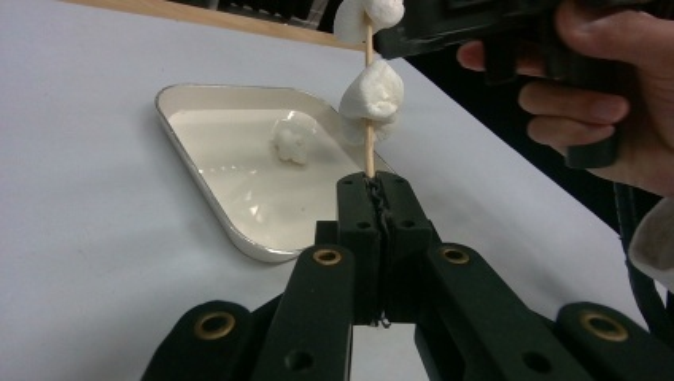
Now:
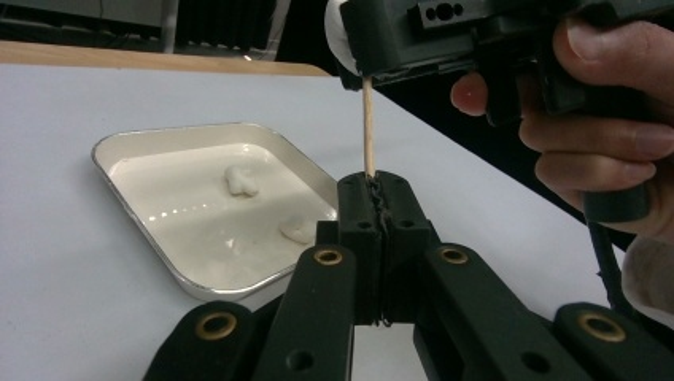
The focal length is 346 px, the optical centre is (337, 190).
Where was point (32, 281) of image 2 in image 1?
[101, 216]
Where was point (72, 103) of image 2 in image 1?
[135, 51]
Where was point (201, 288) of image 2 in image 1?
[252, 244]
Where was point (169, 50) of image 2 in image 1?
[213, 7]
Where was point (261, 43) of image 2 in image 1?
[303, 13]
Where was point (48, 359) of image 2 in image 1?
[116, 289]
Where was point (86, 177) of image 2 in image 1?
[149, 123]
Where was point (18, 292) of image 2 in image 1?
[90, 224]
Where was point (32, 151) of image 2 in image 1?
[100, 93]
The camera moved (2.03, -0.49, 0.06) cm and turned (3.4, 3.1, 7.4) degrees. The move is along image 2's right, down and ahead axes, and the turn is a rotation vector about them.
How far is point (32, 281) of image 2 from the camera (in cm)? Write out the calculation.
In image 1: (101, 216)
Lens distortion: small
With the camera's turn undone = (101, 216) rotated by (-3.4, -3.1, -7.4) degrees = (77, 271)
Shift in x = 77 - 32 = 45 px
Pixels from centre = 77 - 337 = -260 px
Depth = (focal length · move right - pixels from centre · move ahead) / shift = (346 · 2.03 - (-260) · 0.06) / 45 = (702.38 - (-15.6)) / 45 = 717.98 / 45 = 16.0 cm
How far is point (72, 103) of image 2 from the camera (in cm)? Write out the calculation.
In image 1: (135, 51)
Lens distortion: small
With the camera's turn undone = (135, 51) rotated by (-3.4, -3.1, -7.4) degrees = (98, 98)
Shift in x = 98 - 72 = 26 px
Pixels from centre = 98 - 337 = -239 px
Depth = (focal length · move right - pixels from centre · move ahead) / shift = (346 · 2.03 - (-239) · 0.06) / 26 = (702.38 - (-14.34)) / 26 = 716.72 / 26 = 27.6 cm
